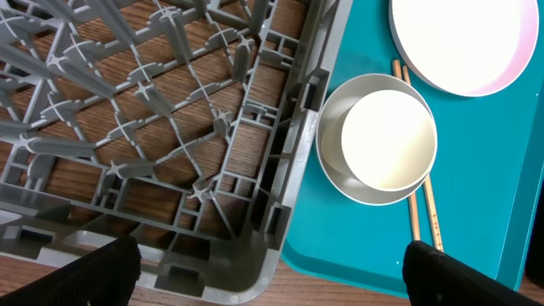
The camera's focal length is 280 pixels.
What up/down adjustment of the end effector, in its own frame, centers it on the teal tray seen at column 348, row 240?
Down: 13.9 centimeters.
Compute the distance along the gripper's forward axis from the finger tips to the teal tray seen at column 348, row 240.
15.1 centimeters.
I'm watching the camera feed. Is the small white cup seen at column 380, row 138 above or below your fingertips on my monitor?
Above.
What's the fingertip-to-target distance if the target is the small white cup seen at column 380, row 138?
14.7 centimeters.
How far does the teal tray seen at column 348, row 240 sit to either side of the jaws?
Right: 8.1 centimeters.
